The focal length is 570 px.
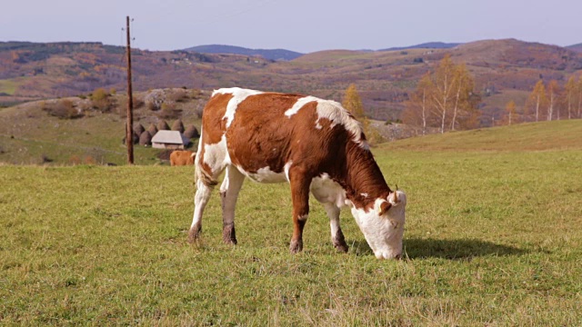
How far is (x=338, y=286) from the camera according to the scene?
802cm

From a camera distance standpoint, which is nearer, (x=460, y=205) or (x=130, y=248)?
(x=130, y=248)

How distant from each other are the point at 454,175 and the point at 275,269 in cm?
1739

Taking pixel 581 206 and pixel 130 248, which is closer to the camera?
pixel 130 248

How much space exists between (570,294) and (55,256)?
8611 mm

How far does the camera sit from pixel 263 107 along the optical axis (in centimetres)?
1084

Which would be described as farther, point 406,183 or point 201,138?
point 406,183

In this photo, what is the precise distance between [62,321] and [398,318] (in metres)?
3.94

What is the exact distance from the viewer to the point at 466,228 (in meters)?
14.0

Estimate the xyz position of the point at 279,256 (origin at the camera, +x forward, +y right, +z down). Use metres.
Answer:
(9.46, -0.19, 1.54)

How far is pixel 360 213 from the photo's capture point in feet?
32.5

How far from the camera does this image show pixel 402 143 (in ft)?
199

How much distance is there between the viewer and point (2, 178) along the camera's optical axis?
2147 cm

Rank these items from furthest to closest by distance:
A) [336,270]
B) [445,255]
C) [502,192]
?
[502,192] → [445,255] → [336,270]

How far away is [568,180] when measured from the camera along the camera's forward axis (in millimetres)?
21969

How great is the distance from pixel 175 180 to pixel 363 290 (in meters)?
16.9

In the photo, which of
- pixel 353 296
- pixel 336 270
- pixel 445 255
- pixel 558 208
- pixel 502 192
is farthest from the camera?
pixel 502 192

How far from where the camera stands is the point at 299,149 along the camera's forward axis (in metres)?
10.0

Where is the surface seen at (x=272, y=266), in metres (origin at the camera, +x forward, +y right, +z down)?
(8.87, -0.29, 1.60)

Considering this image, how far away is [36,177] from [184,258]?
48.3 ft

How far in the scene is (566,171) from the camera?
25.5 m

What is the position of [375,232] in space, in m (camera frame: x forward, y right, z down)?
(9.75, 1.43, 1.17)

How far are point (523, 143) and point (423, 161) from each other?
24.4 m
